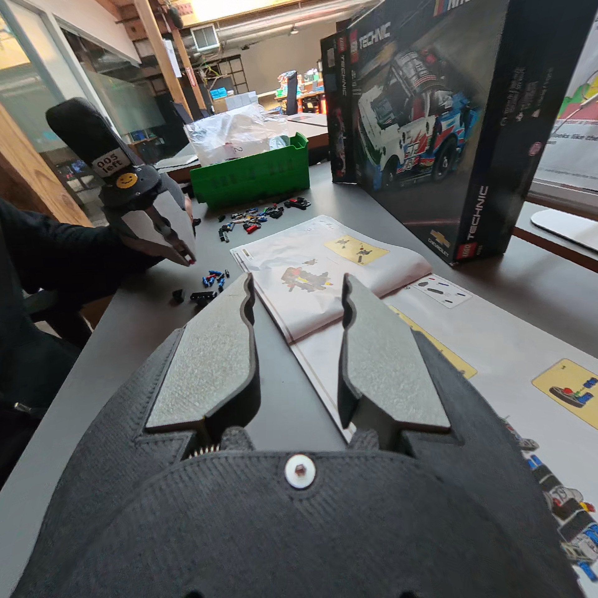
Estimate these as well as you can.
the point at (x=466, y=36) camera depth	213 mm.
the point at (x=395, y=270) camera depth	293 mm.
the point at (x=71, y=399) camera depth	262 mm.
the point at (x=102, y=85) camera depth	4553 mm.
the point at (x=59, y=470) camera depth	207 mm.
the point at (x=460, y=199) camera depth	264 mm.
